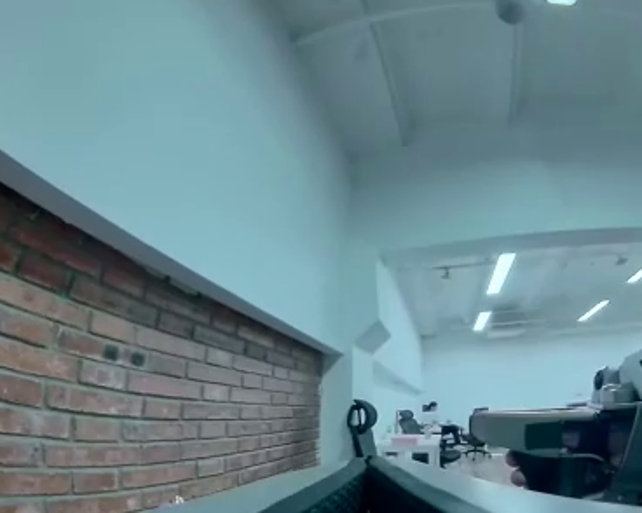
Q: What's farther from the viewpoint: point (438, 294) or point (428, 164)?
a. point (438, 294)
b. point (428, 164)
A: a
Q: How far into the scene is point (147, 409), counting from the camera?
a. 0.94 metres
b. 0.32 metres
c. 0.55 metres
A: c
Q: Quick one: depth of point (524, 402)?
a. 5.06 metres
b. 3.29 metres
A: b
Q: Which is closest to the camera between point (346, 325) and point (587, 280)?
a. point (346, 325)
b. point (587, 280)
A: a
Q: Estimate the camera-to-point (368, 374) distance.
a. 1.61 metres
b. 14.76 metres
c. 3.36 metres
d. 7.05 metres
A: a
